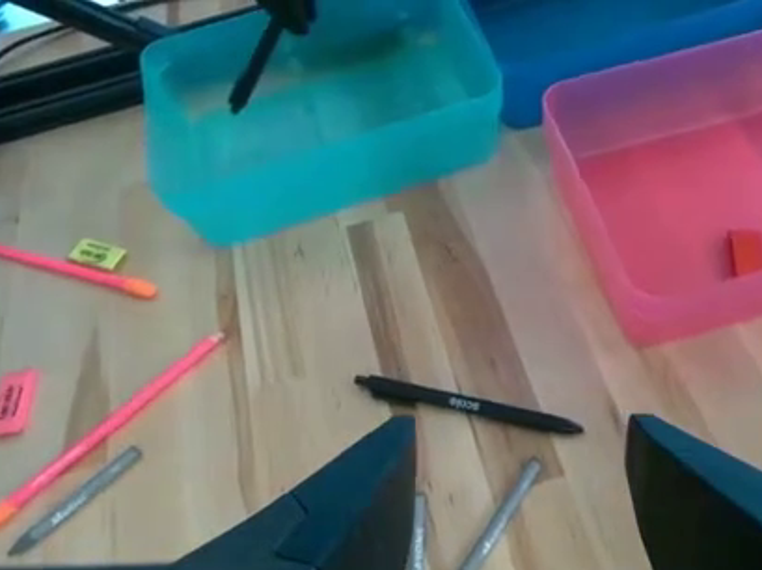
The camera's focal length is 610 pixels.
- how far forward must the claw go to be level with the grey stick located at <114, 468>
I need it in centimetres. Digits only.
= 22.6
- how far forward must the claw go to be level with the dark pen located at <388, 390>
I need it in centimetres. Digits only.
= 24.8
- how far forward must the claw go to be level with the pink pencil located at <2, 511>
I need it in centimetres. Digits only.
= 20.7
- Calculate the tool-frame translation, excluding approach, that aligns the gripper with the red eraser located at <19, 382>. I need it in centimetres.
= 32.6 left, 12.0 down
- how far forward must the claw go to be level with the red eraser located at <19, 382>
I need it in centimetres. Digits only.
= 28.1
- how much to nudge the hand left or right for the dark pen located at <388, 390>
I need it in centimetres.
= 6.4 left
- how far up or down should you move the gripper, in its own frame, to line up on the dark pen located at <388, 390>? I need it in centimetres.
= 10.9 down
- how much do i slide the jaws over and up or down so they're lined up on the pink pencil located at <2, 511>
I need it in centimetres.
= 29.8 left, 17.2 down
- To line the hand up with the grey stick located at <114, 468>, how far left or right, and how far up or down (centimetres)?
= 23.5 left, 15.3 down
